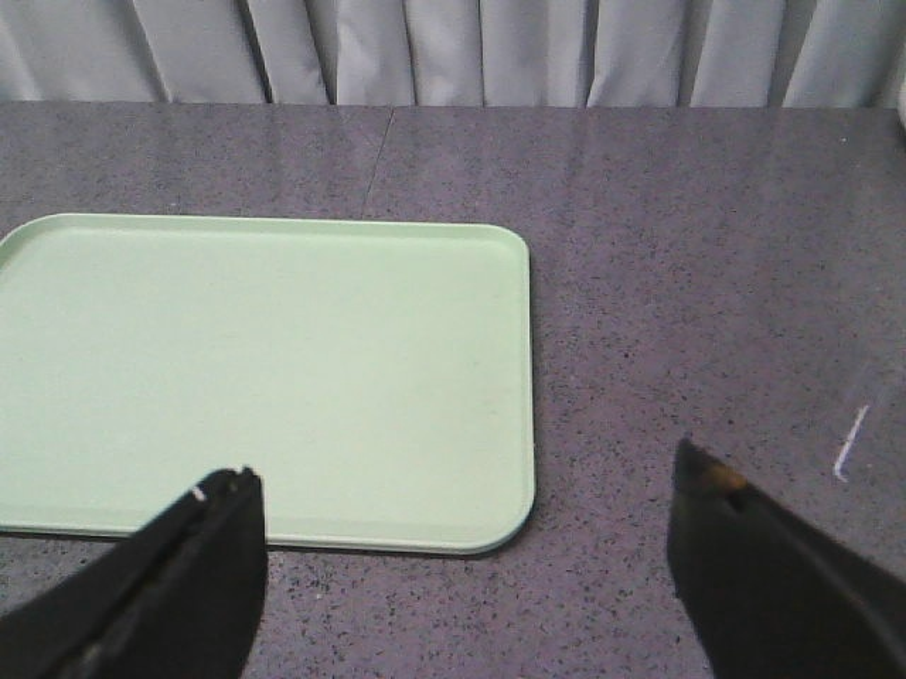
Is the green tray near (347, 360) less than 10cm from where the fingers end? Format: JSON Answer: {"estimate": false}
